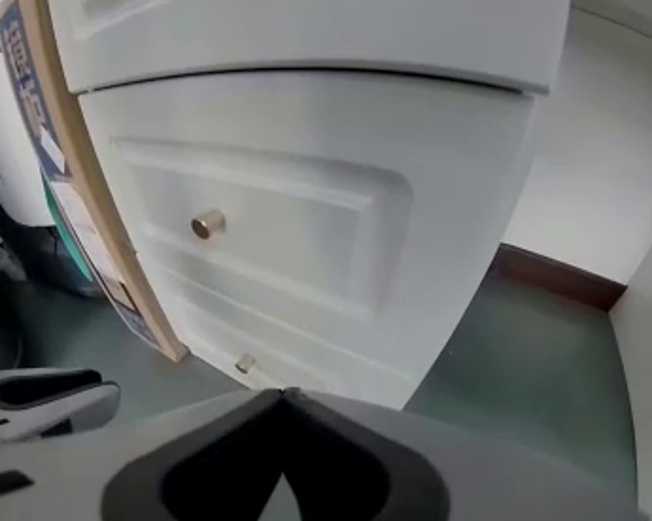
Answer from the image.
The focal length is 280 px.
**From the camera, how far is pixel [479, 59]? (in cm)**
That's 9.3 cm.

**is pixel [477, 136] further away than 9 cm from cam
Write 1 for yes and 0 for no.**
1

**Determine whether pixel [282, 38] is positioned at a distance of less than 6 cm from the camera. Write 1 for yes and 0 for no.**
0

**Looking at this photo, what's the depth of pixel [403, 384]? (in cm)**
It's 26.2 cm away.

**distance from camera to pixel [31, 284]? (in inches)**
About 24.6 in.

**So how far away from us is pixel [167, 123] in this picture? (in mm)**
Depth: 188 mm.

